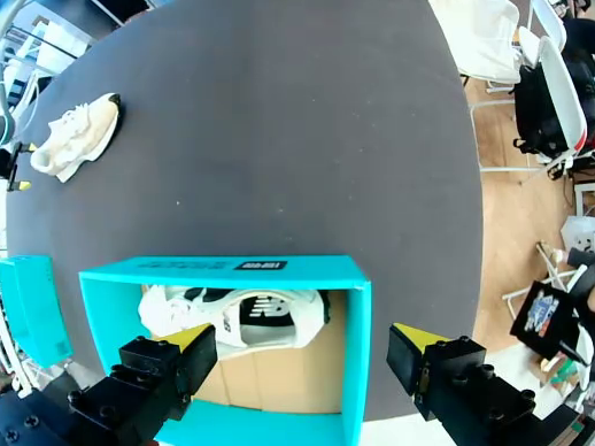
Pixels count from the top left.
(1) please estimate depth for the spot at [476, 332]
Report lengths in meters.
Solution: about 1.022 m
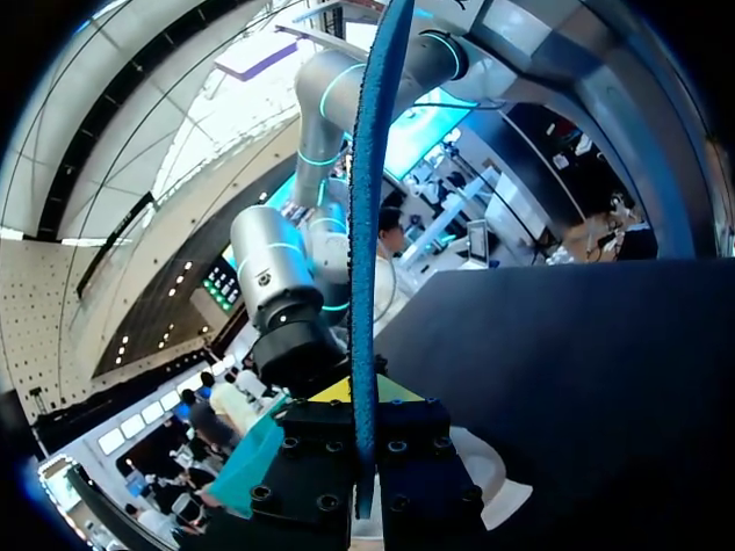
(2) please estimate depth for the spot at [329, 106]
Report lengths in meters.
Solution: about 0.318 m
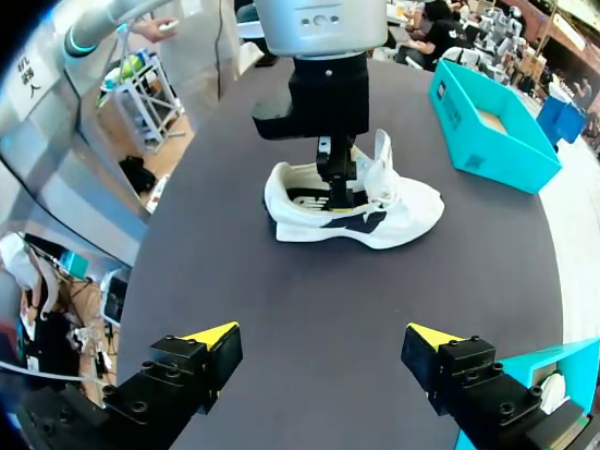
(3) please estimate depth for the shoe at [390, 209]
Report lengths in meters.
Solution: about 0.303 m
